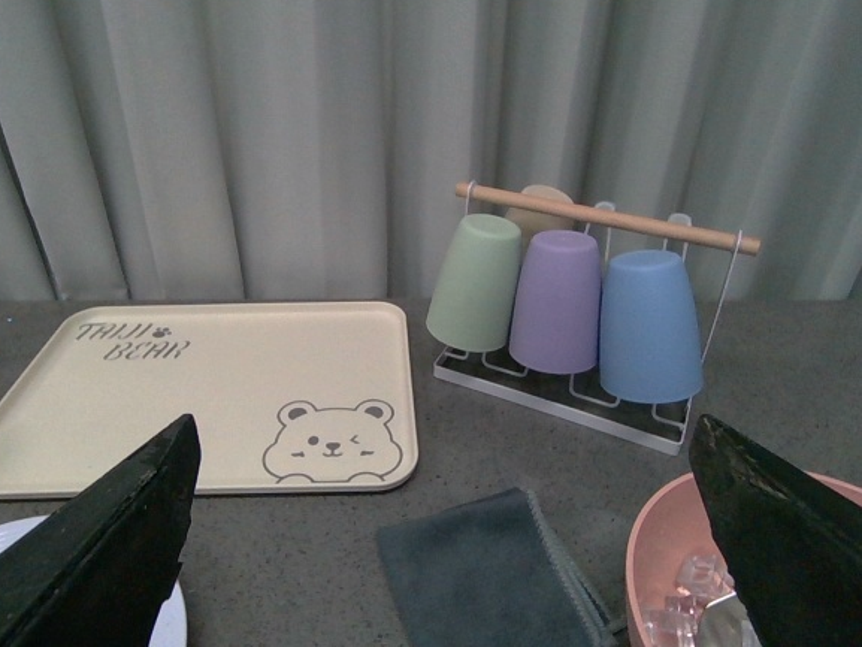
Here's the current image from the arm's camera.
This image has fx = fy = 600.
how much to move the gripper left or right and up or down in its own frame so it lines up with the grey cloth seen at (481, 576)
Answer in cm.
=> 5.6 right and 28.7 down
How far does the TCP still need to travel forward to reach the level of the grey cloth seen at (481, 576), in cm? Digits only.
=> 17.1
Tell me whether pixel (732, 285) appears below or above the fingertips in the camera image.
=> above
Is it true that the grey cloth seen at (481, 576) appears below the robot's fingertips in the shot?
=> yes
